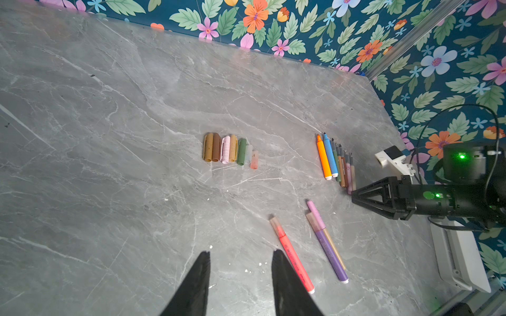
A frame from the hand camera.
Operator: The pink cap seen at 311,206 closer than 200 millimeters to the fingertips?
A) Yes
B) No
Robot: B)
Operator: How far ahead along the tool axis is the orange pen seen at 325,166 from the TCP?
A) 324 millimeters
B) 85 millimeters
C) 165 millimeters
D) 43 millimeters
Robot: A)
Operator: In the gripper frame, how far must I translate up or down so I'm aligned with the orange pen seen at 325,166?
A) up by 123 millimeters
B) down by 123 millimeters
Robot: B)
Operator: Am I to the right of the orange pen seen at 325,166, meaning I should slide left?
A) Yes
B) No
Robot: B)
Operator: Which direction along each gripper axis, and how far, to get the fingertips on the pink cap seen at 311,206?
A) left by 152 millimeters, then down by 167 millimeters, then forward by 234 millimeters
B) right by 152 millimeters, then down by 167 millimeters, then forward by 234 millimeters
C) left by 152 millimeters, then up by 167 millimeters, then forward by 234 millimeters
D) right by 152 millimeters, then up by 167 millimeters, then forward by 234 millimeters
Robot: B)
